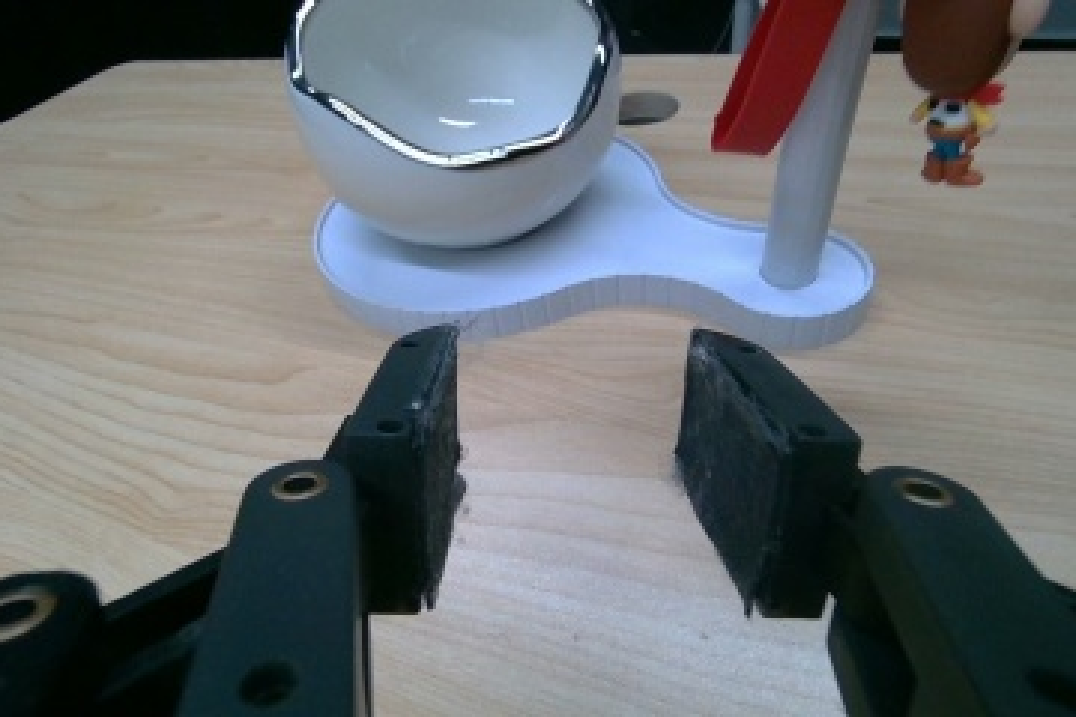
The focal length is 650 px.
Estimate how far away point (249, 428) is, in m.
0.246
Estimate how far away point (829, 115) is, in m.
0.193
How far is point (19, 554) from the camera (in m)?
0.219
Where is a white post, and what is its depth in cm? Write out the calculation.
Location: (811, 153)
Opposite edges: (788, 134), (843, 147)
Span in pixels = sqrt((843 - 788)^2 + (147 - 134)^2) = 57 px
True span: about 1.7 cm
Distance = focal length * true span / span in pixels = 650 * 1.7 / 57 = 19.4 cm
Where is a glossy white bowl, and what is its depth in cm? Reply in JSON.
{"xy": [455, 94], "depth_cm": 31.3}
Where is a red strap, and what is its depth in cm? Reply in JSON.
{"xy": [796, 28], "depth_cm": 17.1}
